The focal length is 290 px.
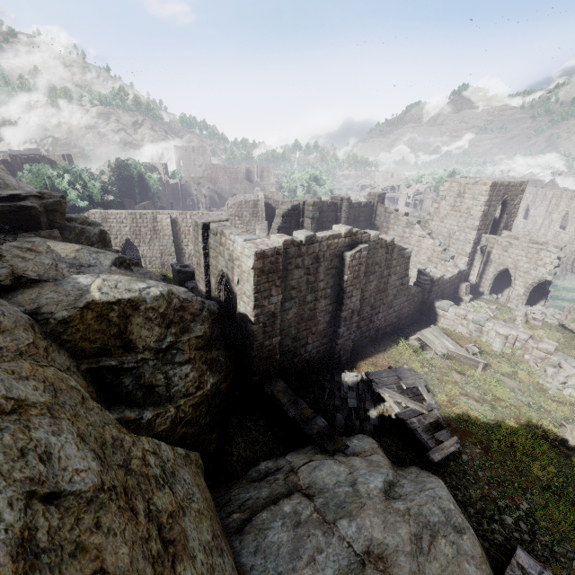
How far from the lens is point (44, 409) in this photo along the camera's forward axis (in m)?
4.09

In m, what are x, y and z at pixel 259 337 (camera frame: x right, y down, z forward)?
(-1.15, 2.02, 11.66)

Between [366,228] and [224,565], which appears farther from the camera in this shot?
[366,228]

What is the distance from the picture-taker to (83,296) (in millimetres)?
7145

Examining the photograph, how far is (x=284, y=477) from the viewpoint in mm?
8805

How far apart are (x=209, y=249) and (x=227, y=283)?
1.87 meters

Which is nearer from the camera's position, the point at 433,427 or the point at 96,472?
the point at 96,472

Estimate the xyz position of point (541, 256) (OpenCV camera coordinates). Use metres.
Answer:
(20.08, -2.45, 22.75)

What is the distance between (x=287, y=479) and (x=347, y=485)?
5.80 ft

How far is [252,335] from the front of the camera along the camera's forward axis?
37.7 feet

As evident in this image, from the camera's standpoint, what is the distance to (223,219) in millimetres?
14039

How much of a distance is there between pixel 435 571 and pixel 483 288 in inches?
1036

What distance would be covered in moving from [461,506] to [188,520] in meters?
8.72

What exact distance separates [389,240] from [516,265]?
16659 mm

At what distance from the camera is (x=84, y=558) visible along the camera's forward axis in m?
3.29

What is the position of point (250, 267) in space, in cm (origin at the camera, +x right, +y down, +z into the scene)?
(-133, -72, 1029)

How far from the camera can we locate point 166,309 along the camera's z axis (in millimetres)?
8656

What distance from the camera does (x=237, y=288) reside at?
1162 cm

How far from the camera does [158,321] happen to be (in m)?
8.40

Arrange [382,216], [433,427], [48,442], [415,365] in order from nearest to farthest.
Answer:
[48,442], [433,427], [415,365], [382,216]

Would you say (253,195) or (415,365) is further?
(253,195)

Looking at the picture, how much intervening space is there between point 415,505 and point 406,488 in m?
0.72

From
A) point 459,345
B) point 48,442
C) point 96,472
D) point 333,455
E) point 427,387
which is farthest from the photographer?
point 459,345
